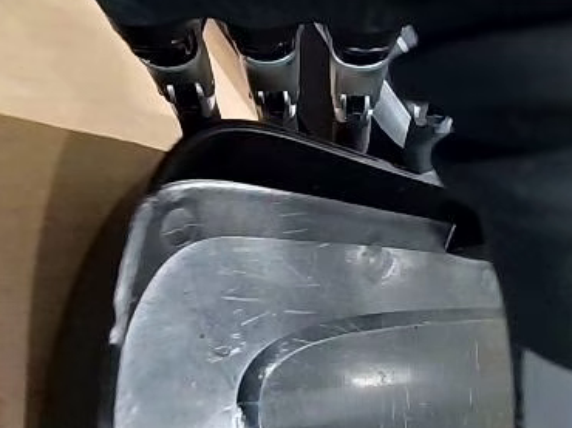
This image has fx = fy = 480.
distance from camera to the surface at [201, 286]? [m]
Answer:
0.136 m.
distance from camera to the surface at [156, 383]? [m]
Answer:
0.115 m.
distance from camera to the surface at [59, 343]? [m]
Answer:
0.129 m.
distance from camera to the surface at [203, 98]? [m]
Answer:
0.143 m.
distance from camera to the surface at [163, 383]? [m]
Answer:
0.116 m.
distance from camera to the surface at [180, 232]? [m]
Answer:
0.138 m.
